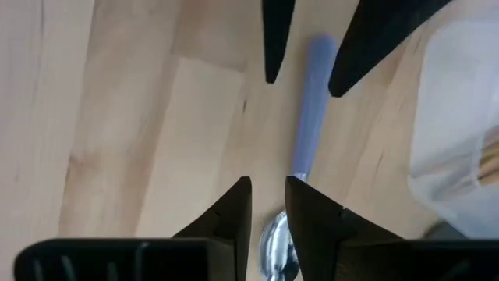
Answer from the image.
Is the gripper going to be short of the bluish utensil handle at (323, 49) even after moving 14 centimetres in the direction it points?
a: Yes b: No

b

how far should the hand go to the side and up or down to be in front of the bluish utensil handle at (323, 49)
a: right: 3.5 centimetres, down: 5.4 centimetres b: left: 3.5 centimetres, up: 5.4 centimetres c: right: 3.5 centimetres, up: 5.4 centimetres d: left: 3.5 centimetres, down: 5.4 centimetres

c

